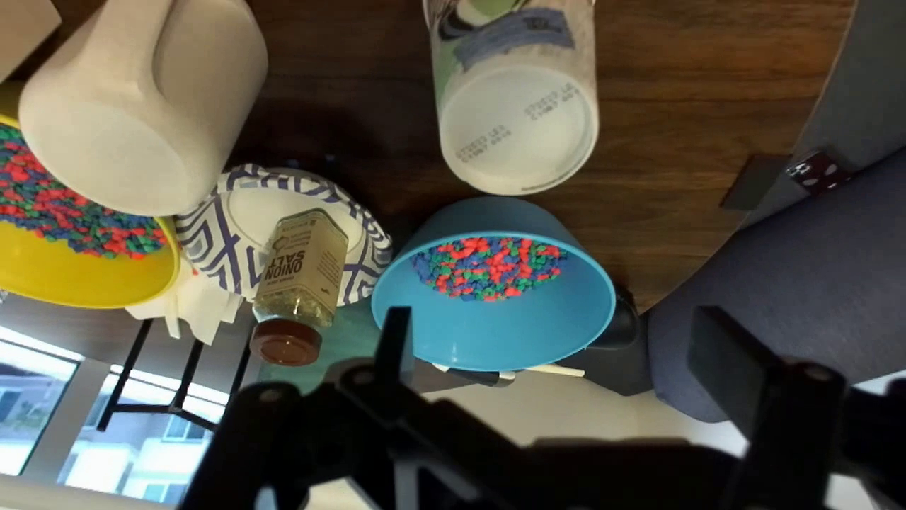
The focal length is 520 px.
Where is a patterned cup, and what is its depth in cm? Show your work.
Pixel: (519, 113)
Edges: (435, 99), (597, 91)
Apparent size = √((597 − 435)² + (99 − 91)²) = 162 px
Actual size ≈ 5.9 cm
Depth = focal length × actual size ÷ apparent size = 520 × 5.9 ÷ 162 = 18.9 cm
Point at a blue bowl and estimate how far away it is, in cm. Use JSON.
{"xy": [495, 329], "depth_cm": 43.7}
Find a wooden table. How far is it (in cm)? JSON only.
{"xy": [698, 92], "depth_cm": 30.6}
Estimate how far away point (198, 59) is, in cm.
23.6
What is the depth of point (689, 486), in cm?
8.6
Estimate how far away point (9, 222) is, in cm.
36.8
